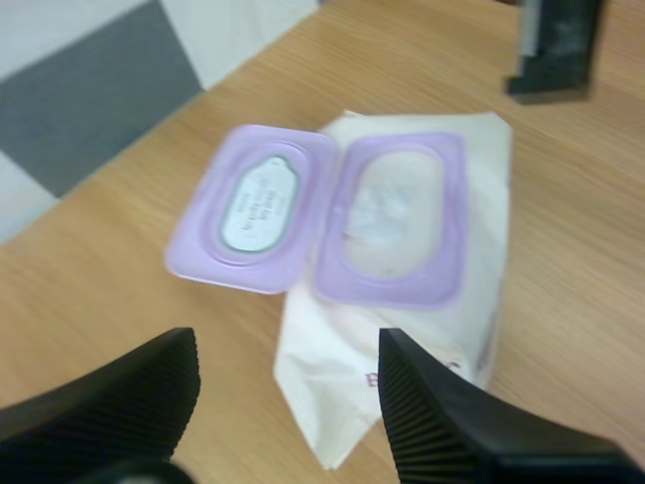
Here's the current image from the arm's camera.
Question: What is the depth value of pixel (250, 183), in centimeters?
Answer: 21.9 centimeters

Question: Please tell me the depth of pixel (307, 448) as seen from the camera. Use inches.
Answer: 8.7 inches

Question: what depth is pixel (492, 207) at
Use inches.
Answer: 7.8 inches

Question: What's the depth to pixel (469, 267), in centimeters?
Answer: 17.3 centimeters

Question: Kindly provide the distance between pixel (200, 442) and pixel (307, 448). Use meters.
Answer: 0.063 meters

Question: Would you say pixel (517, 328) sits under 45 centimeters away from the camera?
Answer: yep

